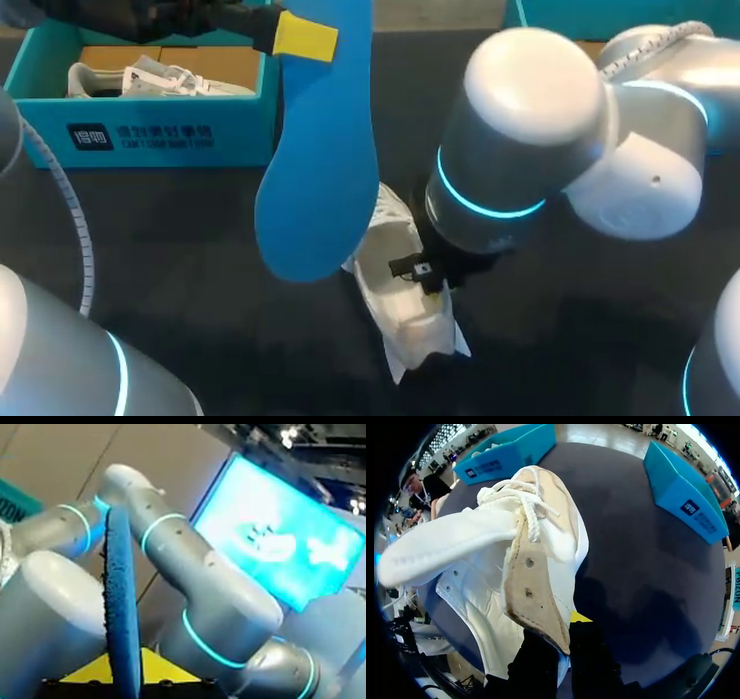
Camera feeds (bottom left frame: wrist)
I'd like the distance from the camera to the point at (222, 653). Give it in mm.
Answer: Around 390 millimeters.
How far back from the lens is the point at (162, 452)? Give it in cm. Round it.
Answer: Around 208 centimeters.
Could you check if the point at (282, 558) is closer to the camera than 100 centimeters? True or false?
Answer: False.
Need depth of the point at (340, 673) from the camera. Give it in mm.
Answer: Around 440 millimeters.
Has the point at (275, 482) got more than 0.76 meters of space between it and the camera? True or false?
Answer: True.
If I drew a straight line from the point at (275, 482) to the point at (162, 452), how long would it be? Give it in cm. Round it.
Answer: Around 83 centimeters.
